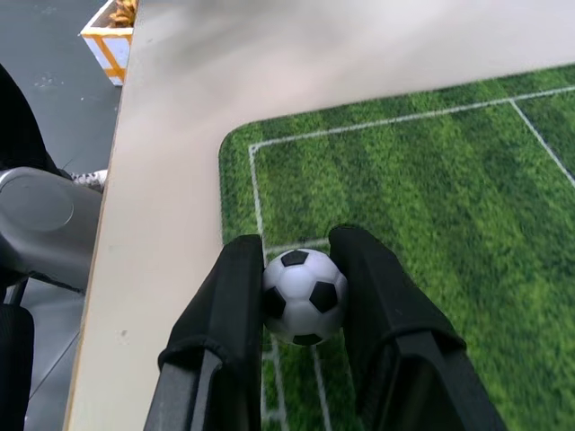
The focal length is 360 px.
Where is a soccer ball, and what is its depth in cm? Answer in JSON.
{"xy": [304, 283], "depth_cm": 7.8}
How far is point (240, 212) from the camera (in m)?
0.137
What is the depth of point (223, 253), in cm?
8.2
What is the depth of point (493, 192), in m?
0.125
